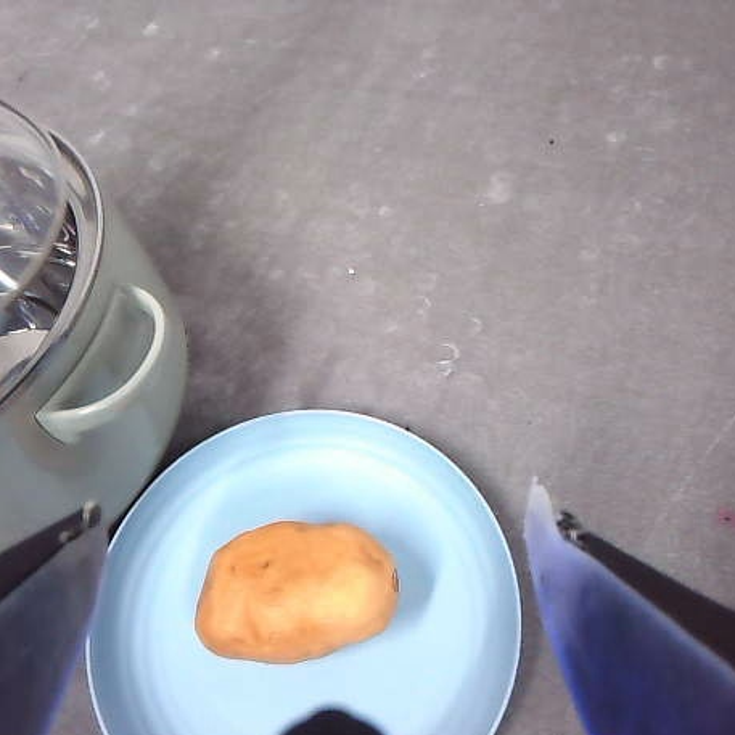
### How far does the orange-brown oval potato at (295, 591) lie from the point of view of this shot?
11.8in.

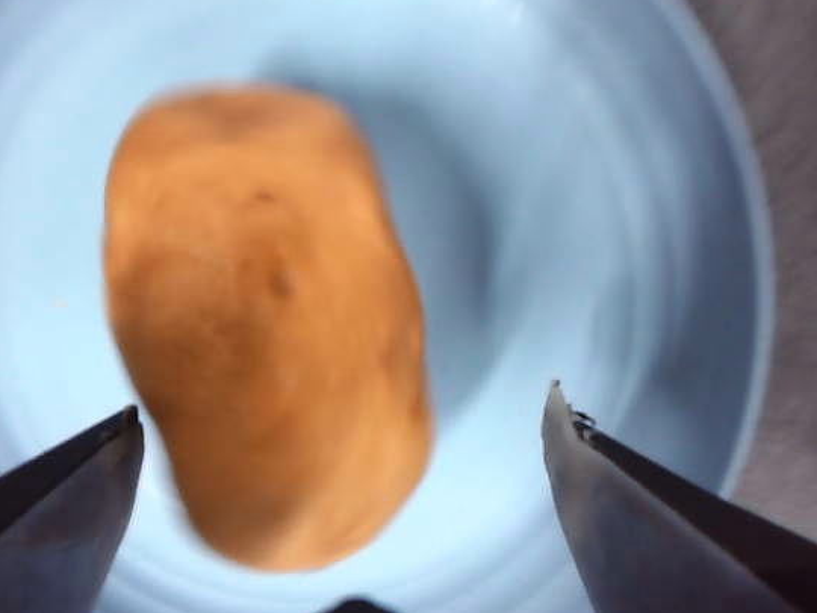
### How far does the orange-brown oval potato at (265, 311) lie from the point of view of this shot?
4.4in.

